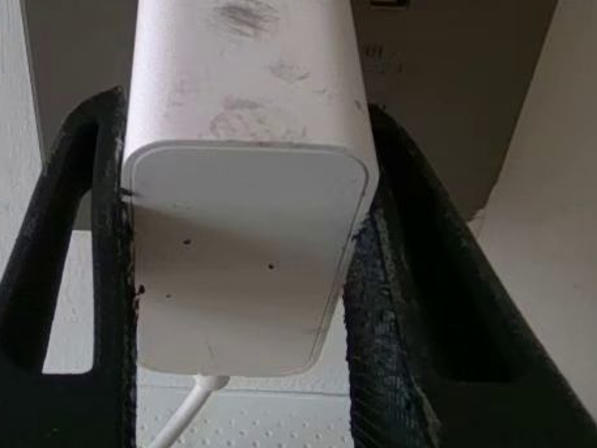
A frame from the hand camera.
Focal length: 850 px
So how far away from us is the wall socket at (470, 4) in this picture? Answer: 141 mm.
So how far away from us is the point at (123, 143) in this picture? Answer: 112 mm.
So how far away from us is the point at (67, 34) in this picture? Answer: 139 mm.
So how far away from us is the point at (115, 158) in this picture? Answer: 109 mm.
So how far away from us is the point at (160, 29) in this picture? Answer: 108 mm.
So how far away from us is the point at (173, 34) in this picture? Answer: 106 mm.
